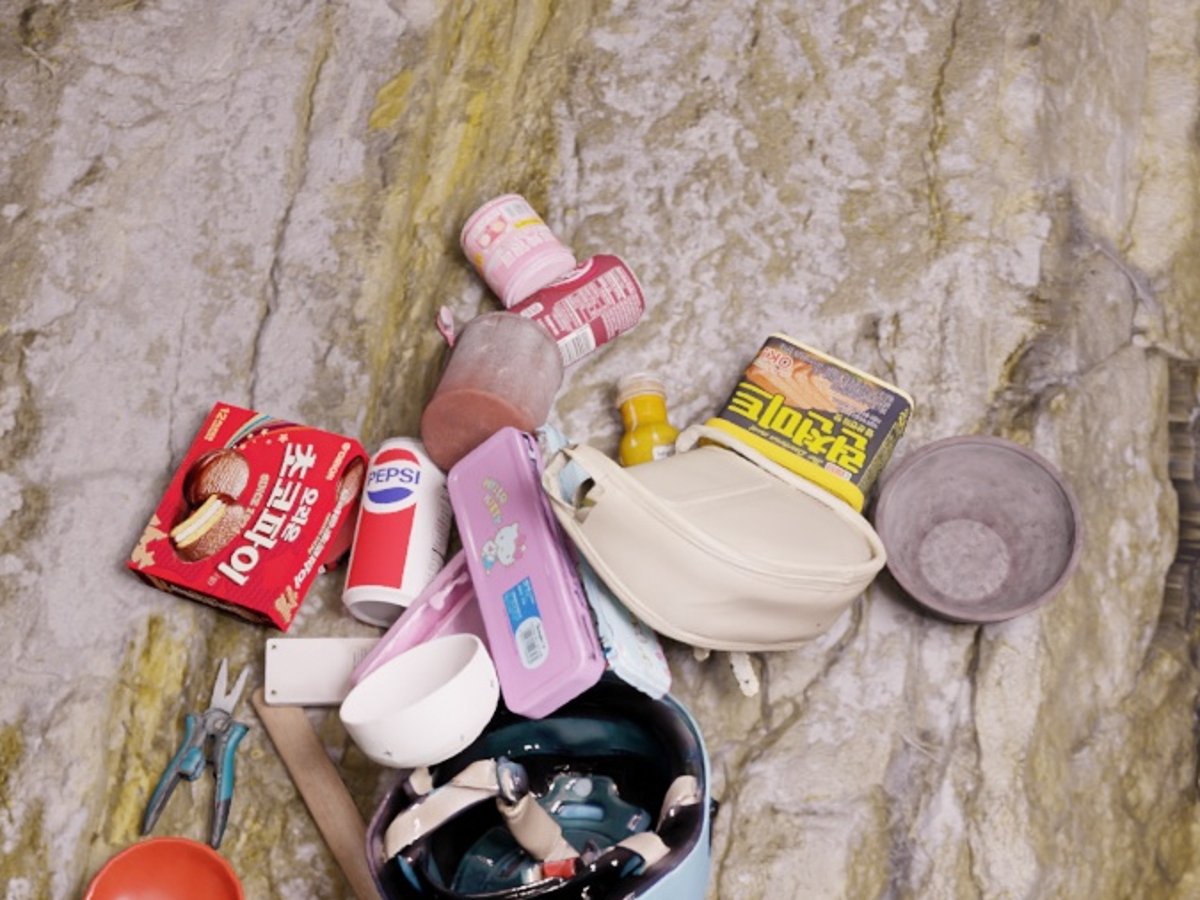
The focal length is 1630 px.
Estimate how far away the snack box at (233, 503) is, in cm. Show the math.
Edge pixels: (289, 421), (221, 610)
Physical span ≈ 15.5 cm
Apparent span = √((289 - 221)² + (610 - 421)²) = 201 px
Distance = focal length · physical span / apparent span = 1630 · 15.5 / 201 = 125.7 cm
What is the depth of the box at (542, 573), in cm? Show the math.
Edge pixels: (507, 428), (581, 694)
Physical span ≈ 19.1 cm
Apparent span = √((581 - 507)² + (694 - 428)²) = 276 px
Distance = focal length · physical span / apparent span = 1630 · 19.1 / 276 = 112.8 cm
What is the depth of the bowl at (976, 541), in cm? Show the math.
Edge pixels: (874, 526), (1079, 526)
Physical span ≈ 15.0 cm
Apparent span = 1079 - 874 = 205 px
Distance = focal length · physical span / apparent span = 1630 · 15.0 / 205 = 119.3 cm
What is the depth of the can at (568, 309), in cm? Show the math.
Edge pixels: (521, 316), (624, 262)
Physical span ≈ 9.2 cm
Apparent span = √((624 - 521)² + (316 - 262)²) = 116 px
Distance = focal length · physical span / apparent span = 1630 · 9.2 / 116 = 129.3 cm
